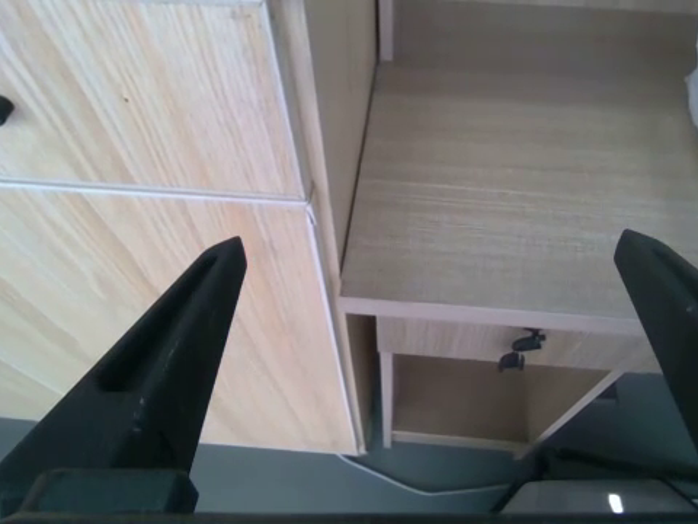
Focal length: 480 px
Q1. Is the spot at pixel (454,252) nearer to the camera than the spot at pixel (656,72), or the other way round?
A1. spot at pixel (454,252)

Q2. Is the spot at pixel (335,462) located more distant from the camera compared to the spot at pixel (47,265)?
A2. yes

Q3. Which lies at the greater depth: the spot at pixel (285,182) or the spot at pixel (141,485)?
A3. spot at pixel (285,182)

Q4. Depth of the spot at pixel (394,443) from the viewer in meters? Digits only.
A4. 1.027

